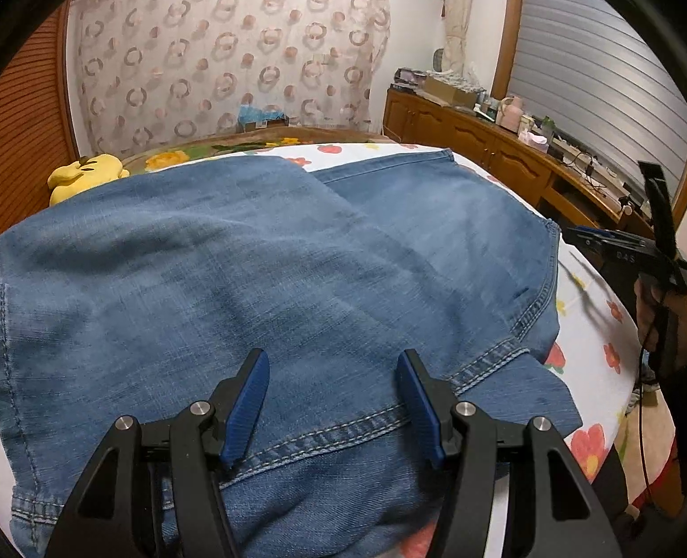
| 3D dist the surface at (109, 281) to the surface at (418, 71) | 2.18 meters |
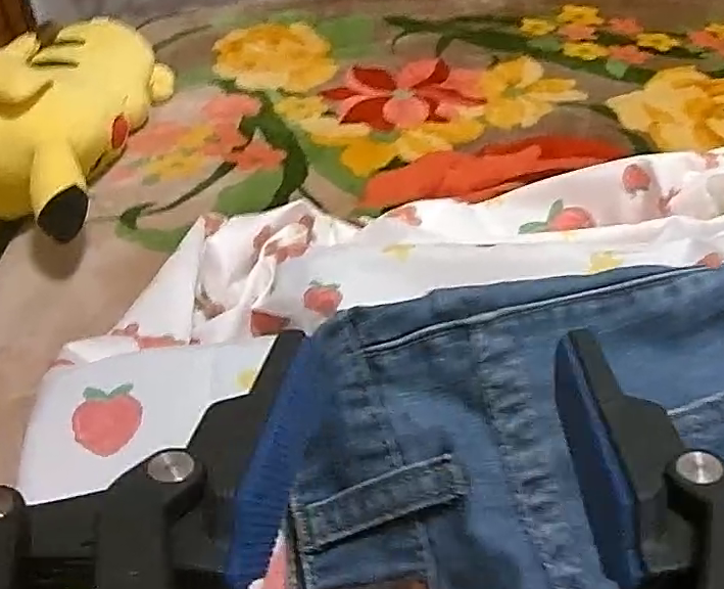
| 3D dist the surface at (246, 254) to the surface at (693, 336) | 0.43 meters |
